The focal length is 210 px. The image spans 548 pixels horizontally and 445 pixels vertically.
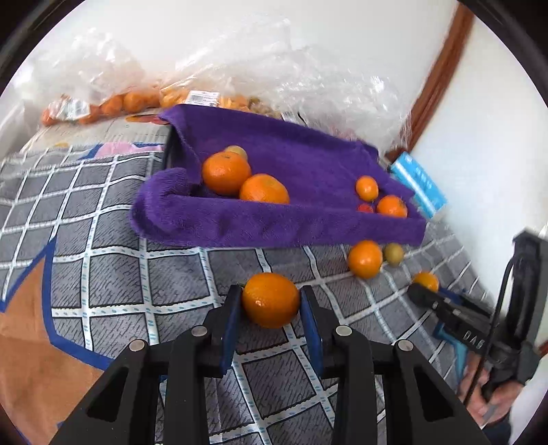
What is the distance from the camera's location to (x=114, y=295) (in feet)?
0.30

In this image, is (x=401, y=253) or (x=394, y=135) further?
(x=394, y=135)

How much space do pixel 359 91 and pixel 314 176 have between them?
0.652 ft

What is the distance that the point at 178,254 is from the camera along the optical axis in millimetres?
130

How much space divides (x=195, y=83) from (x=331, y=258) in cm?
34.5

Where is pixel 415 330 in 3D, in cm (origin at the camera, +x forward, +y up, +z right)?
(15.0, -8.7, 13.7)

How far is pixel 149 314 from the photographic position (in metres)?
0.10

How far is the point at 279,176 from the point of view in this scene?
0.755 feet

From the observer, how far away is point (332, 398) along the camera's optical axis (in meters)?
0.09

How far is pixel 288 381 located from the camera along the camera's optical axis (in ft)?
0.32

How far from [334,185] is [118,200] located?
0.25m

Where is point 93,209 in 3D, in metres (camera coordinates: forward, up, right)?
(0.121, 0.022, -0.138)

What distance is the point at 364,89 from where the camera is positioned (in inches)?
10.10

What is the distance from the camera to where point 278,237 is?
0.15 meters

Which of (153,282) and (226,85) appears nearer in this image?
(153,282)

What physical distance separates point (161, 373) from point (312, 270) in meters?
0.13

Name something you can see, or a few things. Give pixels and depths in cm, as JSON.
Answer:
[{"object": "mandarin", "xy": [270, 300], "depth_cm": 10.4}, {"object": "yellow-green fruit", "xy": [393, 253], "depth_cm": 19.9}, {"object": "grey checked bedcover", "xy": [113, 274], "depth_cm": 9.9}]

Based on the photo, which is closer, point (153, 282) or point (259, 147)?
point (153, 282)
